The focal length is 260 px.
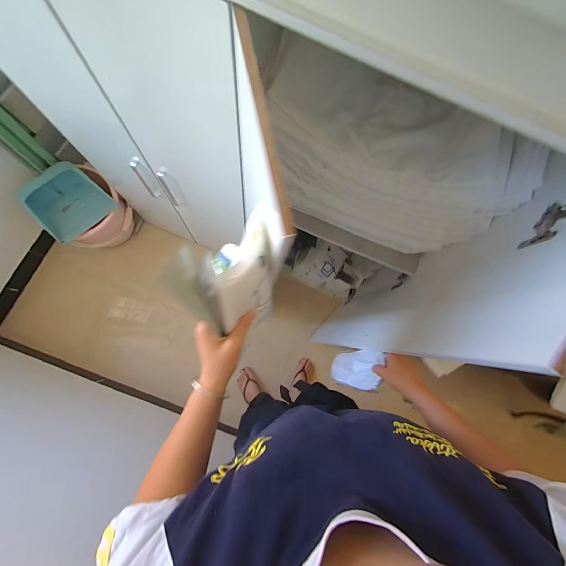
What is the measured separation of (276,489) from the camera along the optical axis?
224mm

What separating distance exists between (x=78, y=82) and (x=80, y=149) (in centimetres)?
20.4

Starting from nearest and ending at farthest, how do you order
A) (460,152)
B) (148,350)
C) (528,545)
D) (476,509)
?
(528,545) → (476,509) → (460,152) → (148,350)

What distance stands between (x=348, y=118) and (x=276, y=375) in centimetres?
124.0

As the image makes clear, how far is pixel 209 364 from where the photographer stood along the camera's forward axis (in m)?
0.379

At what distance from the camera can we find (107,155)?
0.989 m

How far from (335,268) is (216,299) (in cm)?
103.5

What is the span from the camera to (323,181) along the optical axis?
2.277 feet

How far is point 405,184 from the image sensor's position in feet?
2.026

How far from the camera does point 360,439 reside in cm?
26.3

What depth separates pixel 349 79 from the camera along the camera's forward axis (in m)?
0.605

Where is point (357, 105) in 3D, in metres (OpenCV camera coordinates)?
(0.180, -0.430, 0.632)

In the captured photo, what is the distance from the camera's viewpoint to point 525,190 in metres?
0.540

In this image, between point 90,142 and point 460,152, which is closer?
point 460,152

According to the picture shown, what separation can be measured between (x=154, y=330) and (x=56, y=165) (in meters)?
0.859

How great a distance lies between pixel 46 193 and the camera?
3.751ft

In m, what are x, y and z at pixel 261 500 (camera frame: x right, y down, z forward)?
(-0.018, 0.179, 0.215)

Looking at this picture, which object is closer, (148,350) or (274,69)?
(274,69)

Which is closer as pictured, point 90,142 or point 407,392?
point 407,392

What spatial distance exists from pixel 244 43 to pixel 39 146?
130.5 centimetres

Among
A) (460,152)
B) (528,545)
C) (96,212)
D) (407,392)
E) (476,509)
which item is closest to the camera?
(528,545)

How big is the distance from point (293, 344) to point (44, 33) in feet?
4.717

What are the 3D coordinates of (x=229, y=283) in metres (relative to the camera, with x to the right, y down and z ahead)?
(-0.064, 0.000, 0.314)
